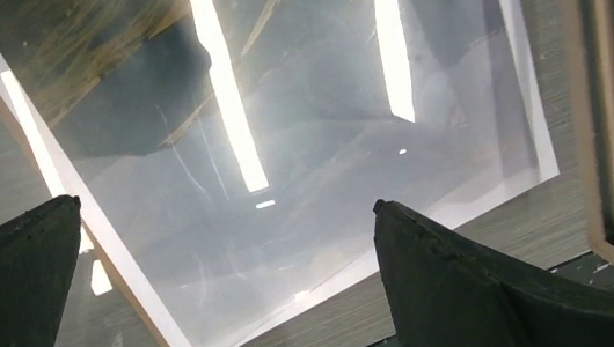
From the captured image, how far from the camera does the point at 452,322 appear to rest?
10.3 cm

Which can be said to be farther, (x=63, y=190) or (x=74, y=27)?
(x=63, y=190)

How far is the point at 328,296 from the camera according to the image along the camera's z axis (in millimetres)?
363

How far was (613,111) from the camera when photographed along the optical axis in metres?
0.392

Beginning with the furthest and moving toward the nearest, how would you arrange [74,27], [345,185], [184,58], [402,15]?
1. [345,185]
2. [402,15]
3. [184,58]
4. [74,27]

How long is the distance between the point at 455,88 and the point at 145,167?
7.99 inches

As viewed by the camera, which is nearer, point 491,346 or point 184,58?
point 491,346

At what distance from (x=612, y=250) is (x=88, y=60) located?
1.387 feet

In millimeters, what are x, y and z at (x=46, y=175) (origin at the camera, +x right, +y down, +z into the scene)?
(-146, 1, 265)

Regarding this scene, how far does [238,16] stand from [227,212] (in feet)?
0.391

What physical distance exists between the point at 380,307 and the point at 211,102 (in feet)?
0.675

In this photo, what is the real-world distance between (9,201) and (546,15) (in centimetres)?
35.2

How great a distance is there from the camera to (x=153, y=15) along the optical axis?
254mm

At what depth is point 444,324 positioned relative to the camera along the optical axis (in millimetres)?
107

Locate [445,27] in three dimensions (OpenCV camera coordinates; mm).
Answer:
(84, -91, 318)

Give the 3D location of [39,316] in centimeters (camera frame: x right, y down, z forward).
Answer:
(-6.3, 3.4, 11.2)

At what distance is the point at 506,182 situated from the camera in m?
0.380

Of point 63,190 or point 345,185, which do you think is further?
point 345,185

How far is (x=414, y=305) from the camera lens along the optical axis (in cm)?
12.2

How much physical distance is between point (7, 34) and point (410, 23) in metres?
0.228

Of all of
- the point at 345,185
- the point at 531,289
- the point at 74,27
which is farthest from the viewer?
the point at 345,185

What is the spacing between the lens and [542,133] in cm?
37.5

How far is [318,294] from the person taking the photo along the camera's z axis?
359 millimetres
